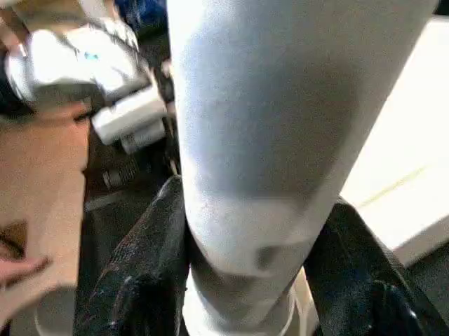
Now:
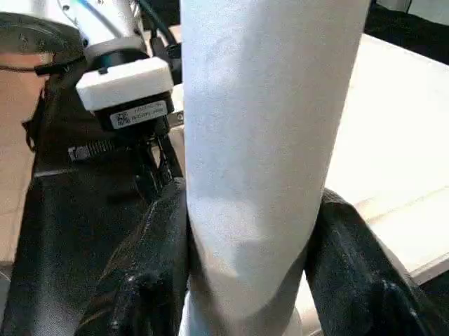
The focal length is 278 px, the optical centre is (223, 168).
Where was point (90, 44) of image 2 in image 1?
[107, 92]
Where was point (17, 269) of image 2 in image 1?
[81, 288]
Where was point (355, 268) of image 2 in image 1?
on the gripper
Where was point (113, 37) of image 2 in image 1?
[125, 83]
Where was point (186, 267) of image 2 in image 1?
on the gripper
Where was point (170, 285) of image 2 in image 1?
on the gripper
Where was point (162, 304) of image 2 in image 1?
on the gripper
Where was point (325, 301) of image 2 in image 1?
on the gripper
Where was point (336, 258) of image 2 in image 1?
on the gripper
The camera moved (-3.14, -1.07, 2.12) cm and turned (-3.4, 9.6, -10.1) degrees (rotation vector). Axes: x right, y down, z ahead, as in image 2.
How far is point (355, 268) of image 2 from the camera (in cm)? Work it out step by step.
In image 1: it moves with the camera, so can't triangulate
Depth by eye ≈ 6.6 cm
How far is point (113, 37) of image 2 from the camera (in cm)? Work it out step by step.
In image 1: (125, 83)
Lens distortion: small
Corrected for the turn = (125, 83) rotated by (3.4, -9.6, 10.1) degrees = (86, 36)
Parallax in x = 86 - 113 = -27 px
Pixels from centre = 86 - 223 = -137 px
Depth = (focal length × move right - pixels from centre × move ahead) / parallax = (278 × (-3.14) - (-137) × 2.12) / (-27) = (-872.92 - (-290.44)) / (-27) = -582.48 / (-27) = 21.6 cm
